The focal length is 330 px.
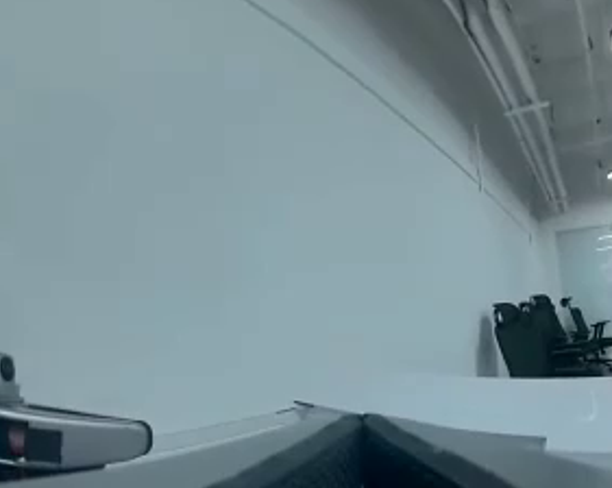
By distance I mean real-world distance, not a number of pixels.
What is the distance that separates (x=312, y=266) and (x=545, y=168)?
3753 millimetres

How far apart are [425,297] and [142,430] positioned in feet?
4.845

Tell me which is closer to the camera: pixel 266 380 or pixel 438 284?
pixel 266 380

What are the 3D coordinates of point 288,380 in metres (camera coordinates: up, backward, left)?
(-0.375, -0.875, 0.055)

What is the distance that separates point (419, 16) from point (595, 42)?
2.050 m

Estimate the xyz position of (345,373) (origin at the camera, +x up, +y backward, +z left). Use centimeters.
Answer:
(-42.7, -102.8, -12.1)

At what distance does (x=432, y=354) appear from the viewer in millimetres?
1465

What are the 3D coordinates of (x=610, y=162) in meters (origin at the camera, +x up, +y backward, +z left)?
(1.365, -3.741, -4.670)

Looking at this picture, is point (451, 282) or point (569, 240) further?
point (569, 240)

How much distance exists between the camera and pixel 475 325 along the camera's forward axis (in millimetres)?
1928

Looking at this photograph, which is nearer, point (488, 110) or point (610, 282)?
point (488, 110)

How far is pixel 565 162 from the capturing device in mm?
4317

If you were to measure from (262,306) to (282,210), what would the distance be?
28.3 centimetres

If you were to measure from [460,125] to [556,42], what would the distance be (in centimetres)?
165.8

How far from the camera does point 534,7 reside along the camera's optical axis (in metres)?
2.079

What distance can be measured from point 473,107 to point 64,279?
324.2 centimetres

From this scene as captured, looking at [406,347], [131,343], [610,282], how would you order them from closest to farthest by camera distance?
[131,343], [406,347], [610,282]

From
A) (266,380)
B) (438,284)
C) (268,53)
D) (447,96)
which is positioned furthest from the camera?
(447,96)

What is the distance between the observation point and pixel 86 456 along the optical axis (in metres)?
0.158

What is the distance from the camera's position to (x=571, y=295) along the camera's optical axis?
4311 mm

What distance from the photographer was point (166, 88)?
0.760 metres

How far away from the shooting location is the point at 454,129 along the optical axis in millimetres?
2168

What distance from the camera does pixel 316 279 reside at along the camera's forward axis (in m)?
1.015
